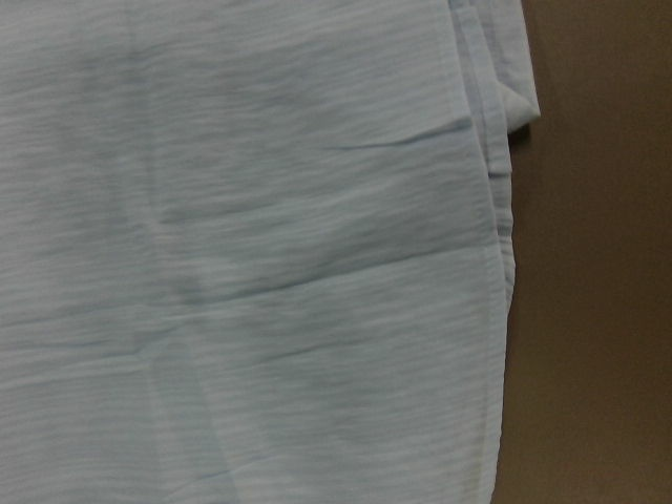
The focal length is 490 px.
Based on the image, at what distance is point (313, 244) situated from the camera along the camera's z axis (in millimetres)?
230

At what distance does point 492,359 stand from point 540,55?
0.461 ft

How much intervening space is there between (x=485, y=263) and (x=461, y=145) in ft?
0.178

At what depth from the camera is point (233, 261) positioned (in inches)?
9.23

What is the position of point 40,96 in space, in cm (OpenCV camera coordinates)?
(-15.2, -7.9, 24.7)

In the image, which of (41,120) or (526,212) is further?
(41,120)

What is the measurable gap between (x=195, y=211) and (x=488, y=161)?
14.0 cm

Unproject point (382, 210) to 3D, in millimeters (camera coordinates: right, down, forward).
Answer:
(21, -19, 226)

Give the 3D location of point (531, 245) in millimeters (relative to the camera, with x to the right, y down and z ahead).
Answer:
(88, -2, 220)

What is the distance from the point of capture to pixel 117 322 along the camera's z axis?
0.240m

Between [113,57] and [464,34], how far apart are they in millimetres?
171

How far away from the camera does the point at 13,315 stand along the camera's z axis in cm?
24.6

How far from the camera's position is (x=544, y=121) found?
220mm

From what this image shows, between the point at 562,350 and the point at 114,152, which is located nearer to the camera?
the point at 562,350

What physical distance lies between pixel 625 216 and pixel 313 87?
153mm

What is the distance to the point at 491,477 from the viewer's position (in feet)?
0.719

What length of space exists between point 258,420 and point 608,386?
16.0 centimetres

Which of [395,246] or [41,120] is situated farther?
[41,120]

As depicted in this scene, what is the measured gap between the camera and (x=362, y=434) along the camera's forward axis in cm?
22.6

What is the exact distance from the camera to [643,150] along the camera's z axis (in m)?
0.215

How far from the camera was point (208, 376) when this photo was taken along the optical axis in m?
0.235
